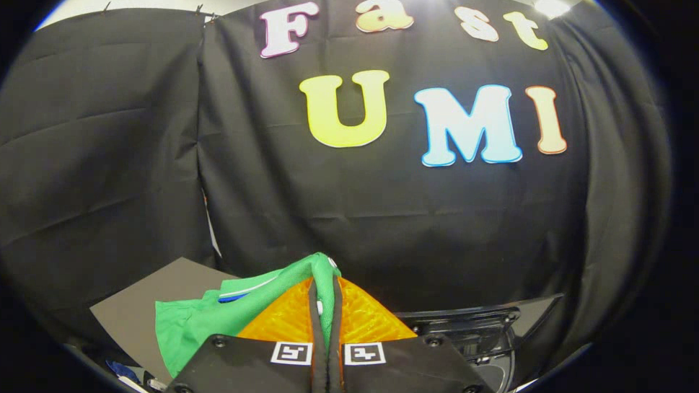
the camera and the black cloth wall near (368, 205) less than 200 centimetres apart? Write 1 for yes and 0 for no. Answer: 1
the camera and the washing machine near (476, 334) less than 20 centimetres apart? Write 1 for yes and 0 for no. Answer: 0
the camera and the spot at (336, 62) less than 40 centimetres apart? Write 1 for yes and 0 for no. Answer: 0
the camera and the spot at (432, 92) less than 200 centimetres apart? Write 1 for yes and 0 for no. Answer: 1
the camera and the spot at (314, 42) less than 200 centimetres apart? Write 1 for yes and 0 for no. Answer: 1
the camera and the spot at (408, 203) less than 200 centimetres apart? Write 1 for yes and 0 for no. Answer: 1
